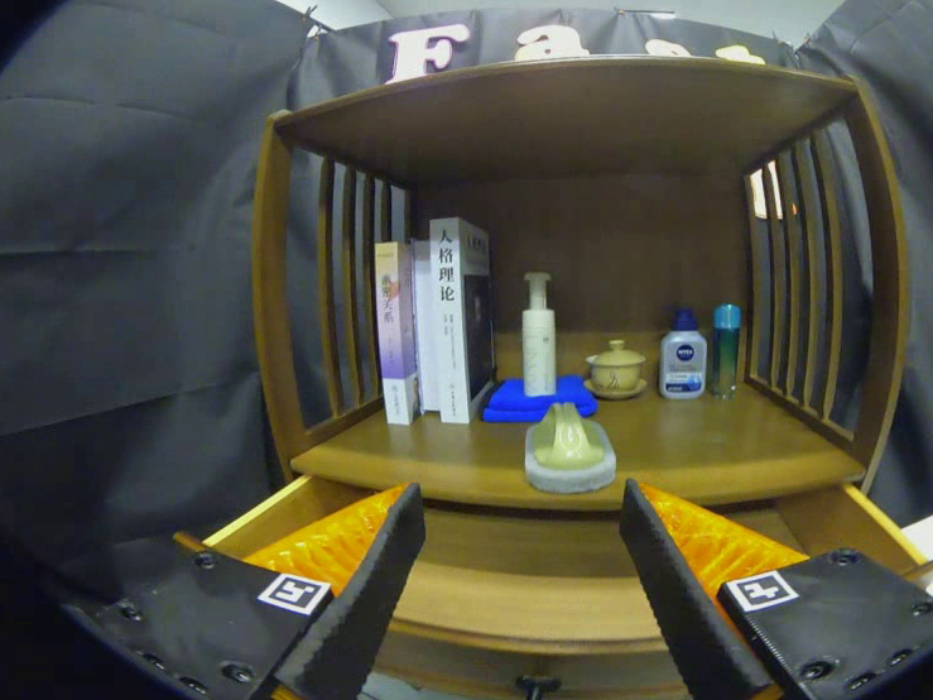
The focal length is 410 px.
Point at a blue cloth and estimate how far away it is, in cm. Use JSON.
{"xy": [510, 407], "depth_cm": 46.5}
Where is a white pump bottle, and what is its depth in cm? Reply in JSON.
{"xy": [538, 340], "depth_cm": 52.2}
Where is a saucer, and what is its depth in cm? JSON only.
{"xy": [639, 388], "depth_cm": 52.8}
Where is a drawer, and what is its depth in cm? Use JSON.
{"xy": [522, 597], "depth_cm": 28.6}
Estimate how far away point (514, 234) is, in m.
0.618
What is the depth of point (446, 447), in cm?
38.5
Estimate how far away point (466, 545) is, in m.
0.368
